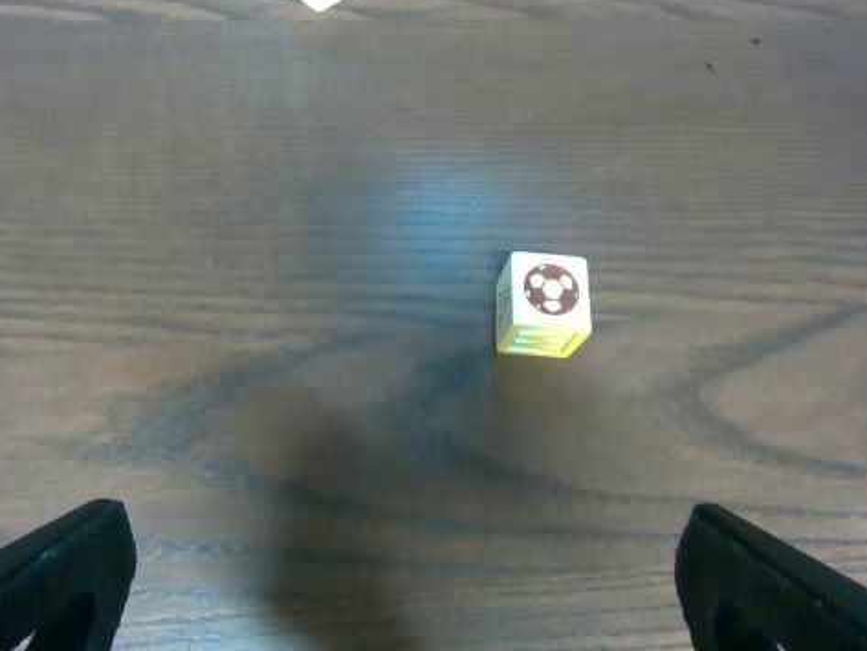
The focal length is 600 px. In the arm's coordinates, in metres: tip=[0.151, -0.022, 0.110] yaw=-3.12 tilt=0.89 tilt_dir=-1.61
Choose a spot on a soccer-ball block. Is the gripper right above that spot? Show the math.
Soccer-ball block: at (545, 305)
Going straight down, the gripper lands at: (371, 565)
Offset right in the picture ≈ 0.061 m
Offset up in the picture ≈ 0.089 m
Picture right, in the arm's axes = (cos(yaw), sin(yaw)) = (cos(-3.12), sin(-3.12)) = (-1.000, -0.022)
Picture up, in the arm's axes = (-sin(yaw), cos(yaw)) = (0.022, -1.000)
Move = offset right * picture right + offset up * picture up = 0.061 * (-1.000, -0.022) + 0.089 * (0.022, -1.000) = (-0.059, -0.090) m
Goal = tip + move = (0.151, -0.022) + (-0.059, -0.090) = (0.092, -0.112) m
Length of the move = sqrt((-0.059)^2 + (-0.090)^2) = 0.108 m
Lined up (within 0.02 m)? 0.108 >= 0.02, so no
